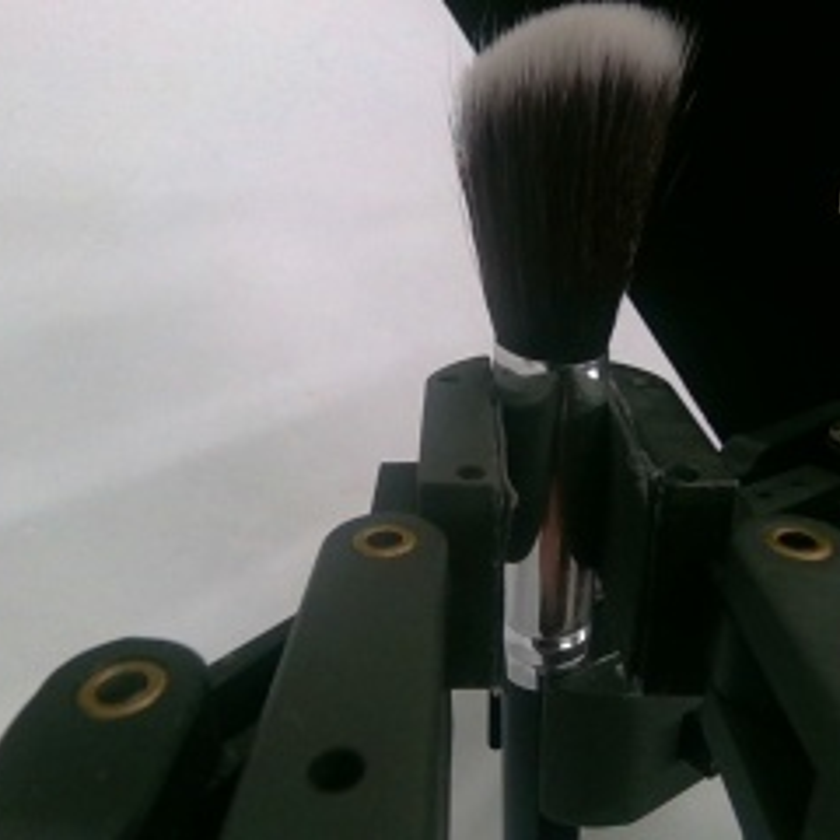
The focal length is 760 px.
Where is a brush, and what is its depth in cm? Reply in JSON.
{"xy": [572, 85], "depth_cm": 8.2}
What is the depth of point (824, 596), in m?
0.065
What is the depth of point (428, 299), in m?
0.316
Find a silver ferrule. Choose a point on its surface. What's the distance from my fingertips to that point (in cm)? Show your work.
Where the fingertips would meet: at (530, 470), depth ≈ 11.4 cm
Silver ferrule: at (551, 393), depth ≈ 9.4 cm
Forward = object depth − fingertip depth = 9.4 − 11.4 = -2.0 cm
Right of the fingertips ≈ 0.1 cm
Down from the fingertips ≈ -1.1 cm
Total distance = √(forward² + right² + down²) = √((-2.0)² + 0.1² + (-1.1)²) = 2.3 cm
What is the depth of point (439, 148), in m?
0.389
